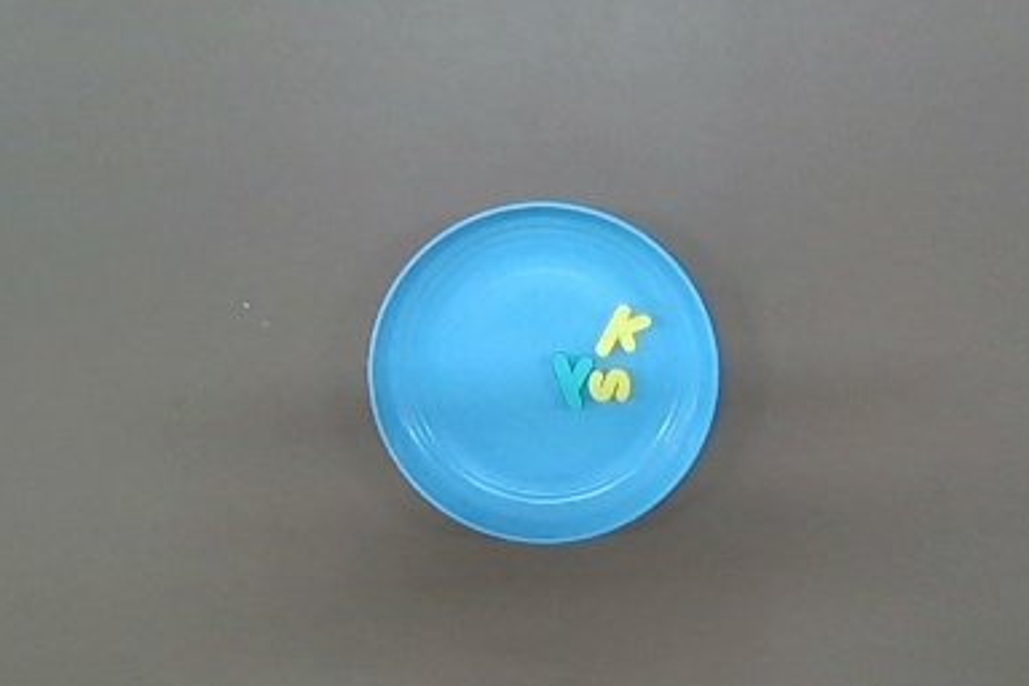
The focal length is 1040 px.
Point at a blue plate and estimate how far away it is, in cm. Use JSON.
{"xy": [542, 371], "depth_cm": 61.2}
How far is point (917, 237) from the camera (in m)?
0.60
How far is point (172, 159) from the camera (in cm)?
59.2
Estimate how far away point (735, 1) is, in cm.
58.1
